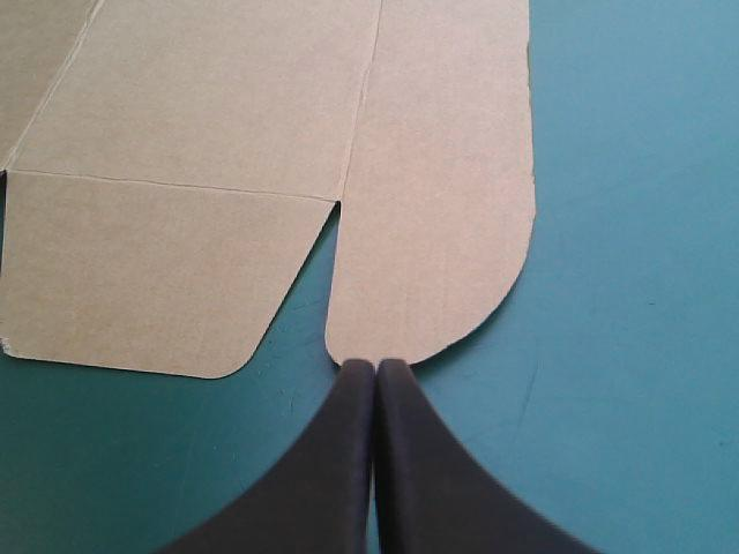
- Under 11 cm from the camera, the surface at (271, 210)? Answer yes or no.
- no
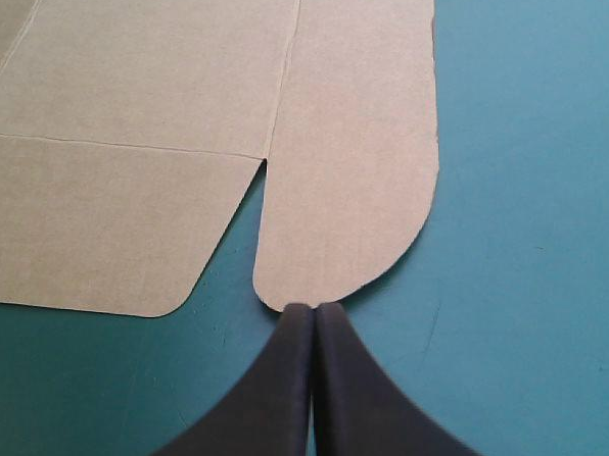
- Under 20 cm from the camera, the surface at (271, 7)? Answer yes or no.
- no
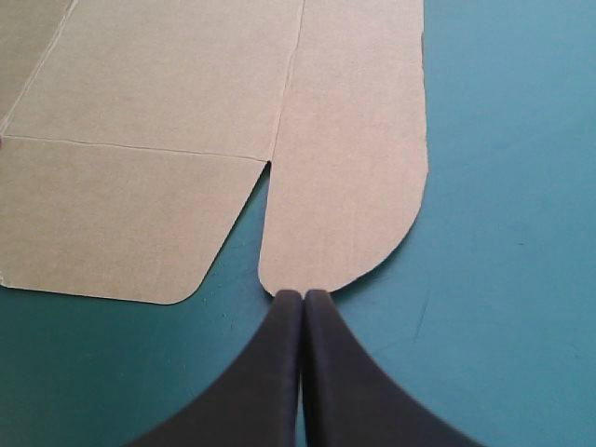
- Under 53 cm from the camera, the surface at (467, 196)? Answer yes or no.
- yes
